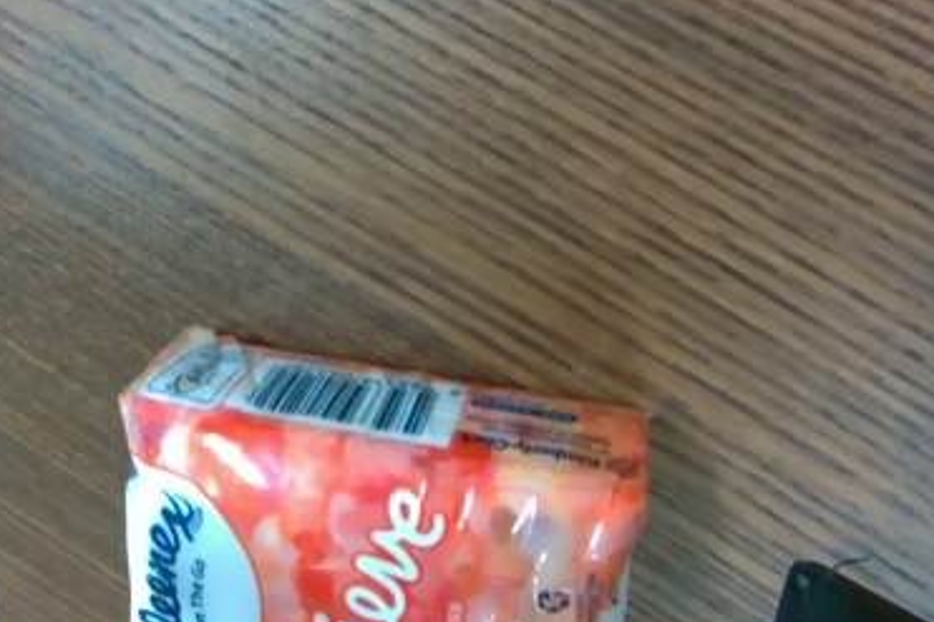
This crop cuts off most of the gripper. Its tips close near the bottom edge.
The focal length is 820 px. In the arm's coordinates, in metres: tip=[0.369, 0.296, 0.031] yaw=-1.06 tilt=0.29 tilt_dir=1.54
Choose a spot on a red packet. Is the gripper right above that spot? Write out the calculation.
Red packet: pixel (386, 517)
Where the gripper would land: (403, 544)
Error right in the picture ≈ -0.003 m
Error up in the picture ≈ 0.004 m
Picture right, in the arm's axes = (cos(yaw), sin(yaw)) = (cos(-1.06), sin(-1.06)) = (0.489, -0.872)
Picture up, in the arm's axes = (-sin(yaw), cos(yaw)) = (0.872, 0.489)
Move = error right · picture right + error up · picture up = -0.003 · (0.489, -0.872) + 0.004 · (0.872, 0.489) = (0.002, 0.005) m
Target = tip + move = (0.369, 0.296) + (0.002, 0.005) = (0.371, 0.301) m
Length of the move = √(0.002² + 0.005²) = 0.005 m
Lined up (within 0.02 m)? 0.005 < 0.02, so yes
